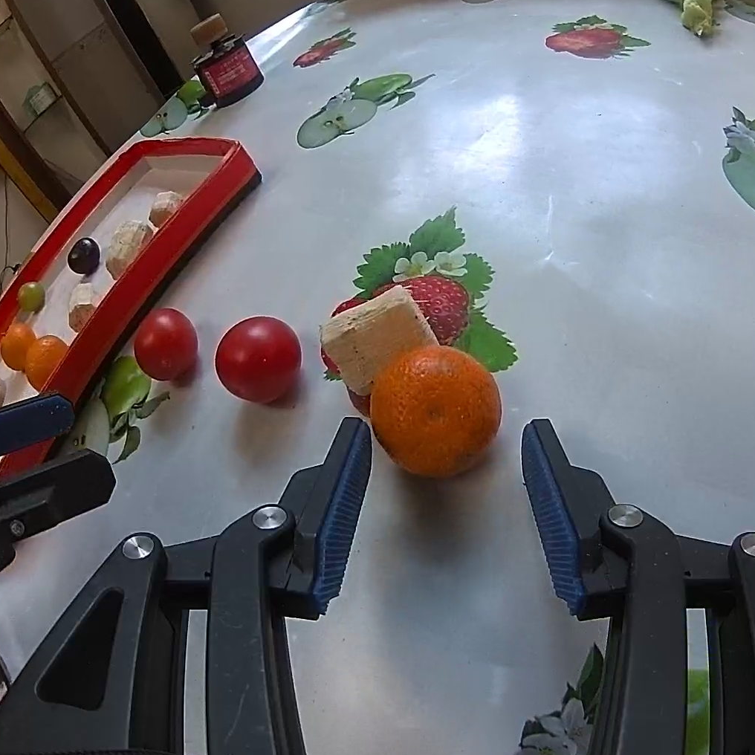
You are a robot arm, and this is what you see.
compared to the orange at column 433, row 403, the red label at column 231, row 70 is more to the left in this shot.
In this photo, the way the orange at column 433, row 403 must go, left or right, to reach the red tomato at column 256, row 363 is left.
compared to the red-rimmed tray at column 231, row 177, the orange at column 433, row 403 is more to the right in this shot.
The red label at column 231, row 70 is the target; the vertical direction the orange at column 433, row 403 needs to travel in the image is up.
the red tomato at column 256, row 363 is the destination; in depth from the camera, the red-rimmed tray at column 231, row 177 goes closer
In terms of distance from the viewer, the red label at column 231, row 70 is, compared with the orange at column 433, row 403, farther.
